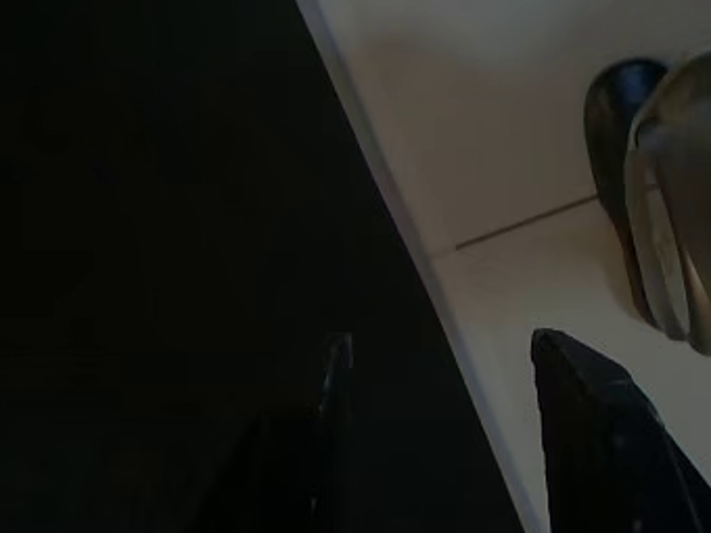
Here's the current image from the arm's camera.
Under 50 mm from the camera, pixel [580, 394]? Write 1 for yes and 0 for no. 0
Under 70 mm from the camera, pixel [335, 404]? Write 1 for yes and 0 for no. 0
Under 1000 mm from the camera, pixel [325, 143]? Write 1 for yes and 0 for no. 1
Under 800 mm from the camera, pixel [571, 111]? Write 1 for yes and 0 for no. 1
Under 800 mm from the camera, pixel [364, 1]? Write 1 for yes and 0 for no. 1
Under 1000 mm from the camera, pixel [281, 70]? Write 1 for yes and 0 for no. 1
